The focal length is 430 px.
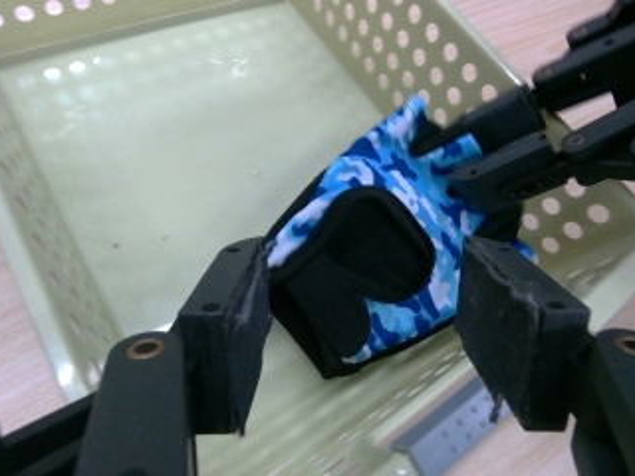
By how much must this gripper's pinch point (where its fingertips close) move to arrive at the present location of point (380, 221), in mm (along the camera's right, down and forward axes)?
(12, -14, 63)

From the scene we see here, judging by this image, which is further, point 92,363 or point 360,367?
point 360,367

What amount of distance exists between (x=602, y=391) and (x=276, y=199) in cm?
19.2

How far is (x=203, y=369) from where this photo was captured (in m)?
0.072

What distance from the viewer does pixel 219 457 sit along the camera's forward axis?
17.7 centimetres

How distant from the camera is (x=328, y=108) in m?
0.271

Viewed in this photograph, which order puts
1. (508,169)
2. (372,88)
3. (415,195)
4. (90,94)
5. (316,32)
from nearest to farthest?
1. (508,169)
2. (415,195)
3. (90,94)
4. (372,88)
5. (316,32)

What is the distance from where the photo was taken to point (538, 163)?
6.35 inches

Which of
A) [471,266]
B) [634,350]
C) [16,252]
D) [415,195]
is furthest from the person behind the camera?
[415,195]

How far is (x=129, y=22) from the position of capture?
0.877 feet

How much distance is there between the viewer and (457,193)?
0.612 feet

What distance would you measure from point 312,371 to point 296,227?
73 mm

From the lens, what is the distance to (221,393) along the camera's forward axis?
0.240ft

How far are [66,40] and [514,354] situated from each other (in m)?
0.289

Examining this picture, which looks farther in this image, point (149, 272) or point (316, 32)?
point (316, 32)

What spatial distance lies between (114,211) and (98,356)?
4.07 inches

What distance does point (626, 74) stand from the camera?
0.164 meters

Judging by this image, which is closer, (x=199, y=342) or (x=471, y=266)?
(x=199, y=342)

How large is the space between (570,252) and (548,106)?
2.81 inches

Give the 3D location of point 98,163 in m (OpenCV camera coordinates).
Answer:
(-0.113, -0.039, 0.226)

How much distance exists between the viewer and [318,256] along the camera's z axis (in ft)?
0.564

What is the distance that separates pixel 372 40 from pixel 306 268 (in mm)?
162

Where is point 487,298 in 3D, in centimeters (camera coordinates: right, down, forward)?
(3.4, 1.2, 8.4)

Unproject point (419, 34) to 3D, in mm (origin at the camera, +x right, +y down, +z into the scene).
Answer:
(55, -109, 227)

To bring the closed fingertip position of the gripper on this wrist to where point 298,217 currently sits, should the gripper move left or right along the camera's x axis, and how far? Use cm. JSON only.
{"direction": "left", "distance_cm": 2.1}

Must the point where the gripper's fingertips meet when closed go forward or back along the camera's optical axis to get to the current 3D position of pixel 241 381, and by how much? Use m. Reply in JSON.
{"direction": "back", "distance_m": 0.036}

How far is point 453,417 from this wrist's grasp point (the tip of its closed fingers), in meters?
0.052
